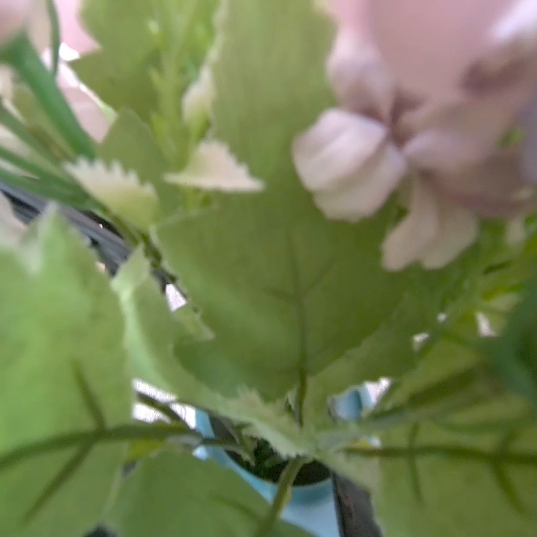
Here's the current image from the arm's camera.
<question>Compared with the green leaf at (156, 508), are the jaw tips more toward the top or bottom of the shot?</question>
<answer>Top.</answer>
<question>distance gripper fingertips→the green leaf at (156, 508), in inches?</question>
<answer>1.2 in.</answer>
